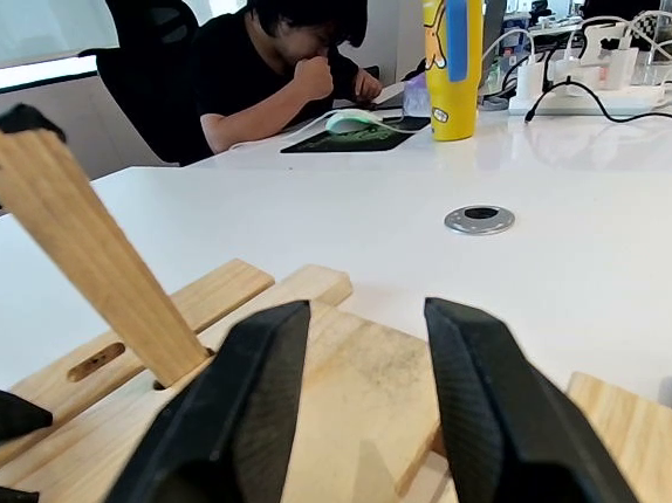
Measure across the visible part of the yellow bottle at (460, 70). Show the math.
Real span ≈ 7.7 cm
Edge pixels: (426, 70), (480, 70)
Span in the image = 480 - 426 = 54 px
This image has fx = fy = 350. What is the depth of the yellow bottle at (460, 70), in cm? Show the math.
Depth = focal length * real span / span in the image = 350 * 7.7 / 54 = 49.9 cm
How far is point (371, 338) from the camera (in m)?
0.17
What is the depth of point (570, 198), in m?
0.32
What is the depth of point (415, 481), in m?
0.12
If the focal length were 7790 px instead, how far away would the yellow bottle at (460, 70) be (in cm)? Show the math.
Depth = focal length * real span / span in the image = 7790 * 7.7 / 54 = 1110.8 cm
